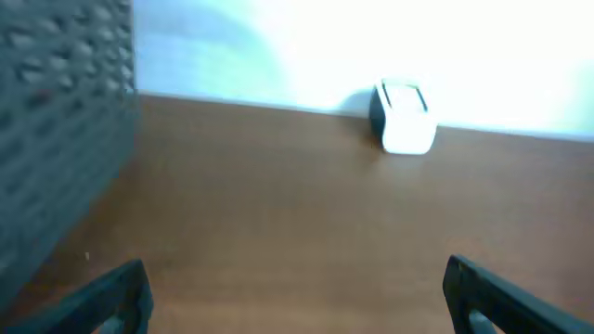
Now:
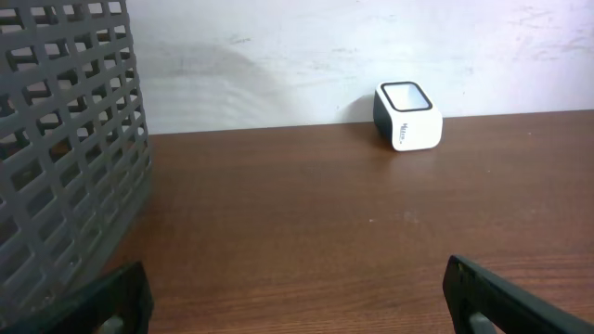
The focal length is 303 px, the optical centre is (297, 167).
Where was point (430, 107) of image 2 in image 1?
[426, 113]
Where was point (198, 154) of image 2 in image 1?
[186, 122]
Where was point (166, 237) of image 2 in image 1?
[142, 205]
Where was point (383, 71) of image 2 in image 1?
[385, 67]
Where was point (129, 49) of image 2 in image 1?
[128, 1]
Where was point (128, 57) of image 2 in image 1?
[126, 9]
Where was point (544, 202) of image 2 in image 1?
[516, 226]
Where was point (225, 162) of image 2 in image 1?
[213, 135]
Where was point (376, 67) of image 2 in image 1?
[379, 61]
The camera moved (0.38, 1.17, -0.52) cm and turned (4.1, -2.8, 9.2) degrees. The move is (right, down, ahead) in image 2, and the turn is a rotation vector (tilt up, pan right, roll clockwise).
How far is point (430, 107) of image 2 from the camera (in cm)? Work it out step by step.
In image 1: (426, 113)
Lens distortion: small
Corrected for the turn = (426, 113) rotated by (-4.1, 2.8, -9.2) degrees = (433, 113)
Shift in y = 113 - 107 = 6 px, too small to triangulate
Depth: about 50.2 cm
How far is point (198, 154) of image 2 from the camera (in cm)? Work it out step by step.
In image 1: (186, 122)
Lens distortion: small
Corrected for the turn = (186, 122) rotated by (-4.1, 2.8, -9.2) degrees = (199, 161)
Shift in y = 161 - 154 = 7 px, too small to triangulate
Depth: about 52.9 cm
